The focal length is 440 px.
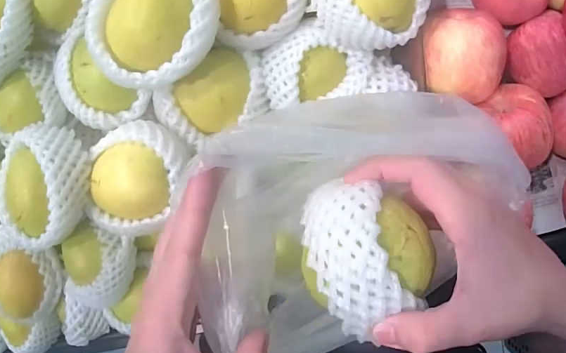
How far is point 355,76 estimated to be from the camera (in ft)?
1.10

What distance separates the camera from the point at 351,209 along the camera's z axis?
0.705ft

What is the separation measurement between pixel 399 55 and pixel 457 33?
8.2cm

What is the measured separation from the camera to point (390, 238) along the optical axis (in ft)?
0.68

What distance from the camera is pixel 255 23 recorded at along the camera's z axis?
301mm

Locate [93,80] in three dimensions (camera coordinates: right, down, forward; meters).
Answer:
(-0.150, -0.078, 0.313)

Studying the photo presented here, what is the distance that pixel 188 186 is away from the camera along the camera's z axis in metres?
0.20

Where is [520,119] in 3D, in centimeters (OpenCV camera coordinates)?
(19.9, -5.5, 33.1)

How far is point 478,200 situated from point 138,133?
236mm

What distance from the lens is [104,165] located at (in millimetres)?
313

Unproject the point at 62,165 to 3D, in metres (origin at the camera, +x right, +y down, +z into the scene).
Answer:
(-0.166, -0.014, 0.297)

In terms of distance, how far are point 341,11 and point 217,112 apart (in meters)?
0.12

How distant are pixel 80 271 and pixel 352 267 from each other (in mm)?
251

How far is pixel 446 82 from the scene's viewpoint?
1.120 feet

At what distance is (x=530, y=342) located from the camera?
0.25m

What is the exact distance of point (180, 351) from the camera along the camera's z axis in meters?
0.20
